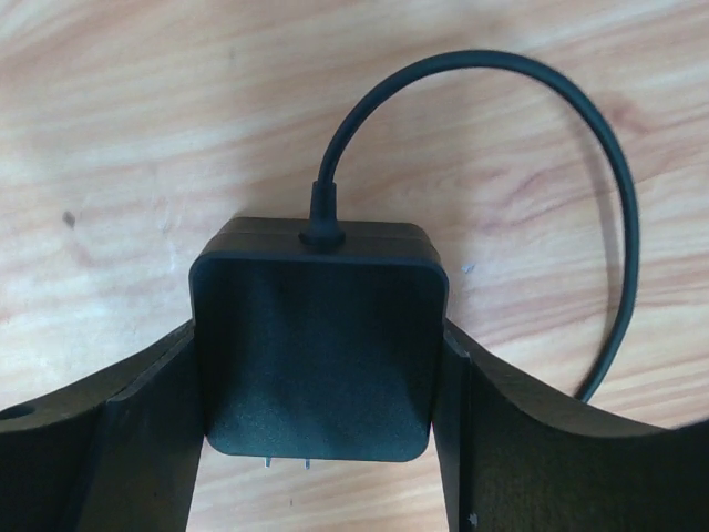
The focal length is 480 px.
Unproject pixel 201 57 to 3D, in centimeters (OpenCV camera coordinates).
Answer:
(-4.1, -5.5, 12.4)

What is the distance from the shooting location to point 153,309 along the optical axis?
152mm

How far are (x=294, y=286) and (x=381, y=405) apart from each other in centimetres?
4.0

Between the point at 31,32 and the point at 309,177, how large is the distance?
0.082 metres

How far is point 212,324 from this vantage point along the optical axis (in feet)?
0.384

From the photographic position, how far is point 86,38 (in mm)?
122

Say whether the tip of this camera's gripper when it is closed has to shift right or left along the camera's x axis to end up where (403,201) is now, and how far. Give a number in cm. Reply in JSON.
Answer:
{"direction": "right", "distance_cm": 2.4}

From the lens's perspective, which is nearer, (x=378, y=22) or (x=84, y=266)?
(x=378, y=22)

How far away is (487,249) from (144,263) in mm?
105

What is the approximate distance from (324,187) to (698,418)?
151 millimetres

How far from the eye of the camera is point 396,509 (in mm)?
182

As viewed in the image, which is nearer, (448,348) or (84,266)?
(448,348)

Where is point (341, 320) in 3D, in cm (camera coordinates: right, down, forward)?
(-0.3, 1.3, 11.7)

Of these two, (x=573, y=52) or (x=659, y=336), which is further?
(x=659, y=336)

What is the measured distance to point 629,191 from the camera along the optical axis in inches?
5.27

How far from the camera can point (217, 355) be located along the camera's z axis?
0.120 meters

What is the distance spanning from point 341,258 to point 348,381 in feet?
0.109

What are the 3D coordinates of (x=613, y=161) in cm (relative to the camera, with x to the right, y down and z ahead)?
(7.1, -2.9, 13.1)

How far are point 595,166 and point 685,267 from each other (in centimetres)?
4.4

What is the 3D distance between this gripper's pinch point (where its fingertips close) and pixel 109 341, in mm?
72

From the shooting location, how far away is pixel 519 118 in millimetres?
129

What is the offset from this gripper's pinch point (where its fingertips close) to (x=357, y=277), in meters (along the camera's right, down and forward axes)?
(0.011, -0.016, -0.036)

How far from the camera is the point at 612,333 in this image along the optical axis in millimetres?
152

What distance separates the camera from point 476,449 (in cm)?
9.2

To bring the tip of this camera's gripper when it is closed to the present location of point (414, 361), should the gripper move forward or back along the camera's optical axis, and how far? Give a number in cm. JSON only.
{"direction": "back", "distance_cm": 2.8}
